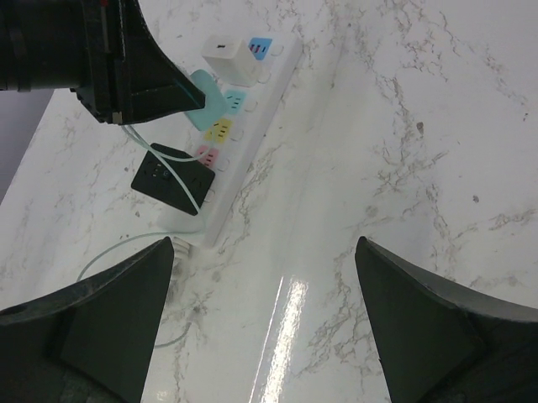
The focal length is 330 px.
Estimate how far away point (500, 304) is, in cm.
7.7
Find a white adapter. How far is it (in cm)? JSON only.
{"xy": [227, 54], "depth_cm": 37.9}
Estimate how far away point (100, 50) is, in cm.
21.4
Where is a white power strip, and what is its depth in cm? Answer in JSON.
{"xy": [241, 129], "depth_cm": 40.9}
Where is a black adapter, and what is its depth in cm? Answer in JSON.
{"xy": [154, 180], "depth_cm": 35.6}
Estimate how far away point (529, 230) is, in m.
0.288
